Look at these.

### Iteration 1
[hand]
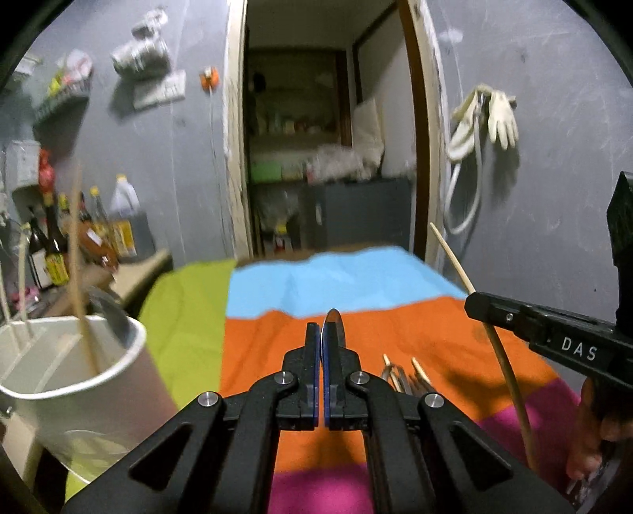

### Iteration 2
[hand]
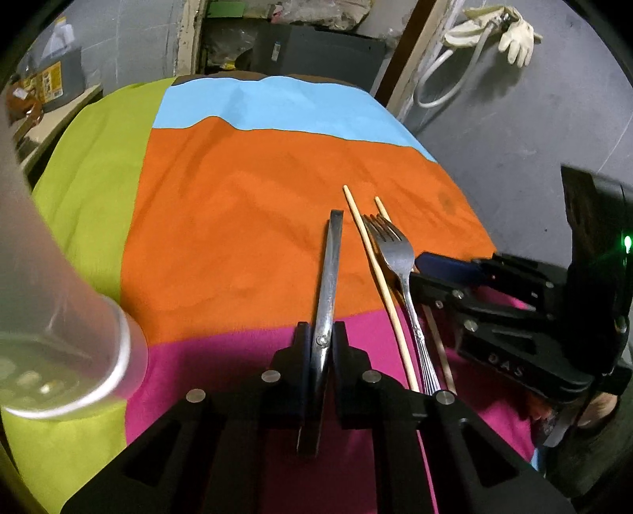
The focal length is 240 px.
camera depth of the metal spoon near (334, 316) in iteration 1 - 137 mm
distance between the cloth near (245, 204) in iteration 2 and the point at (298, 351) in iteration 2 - 105 mm
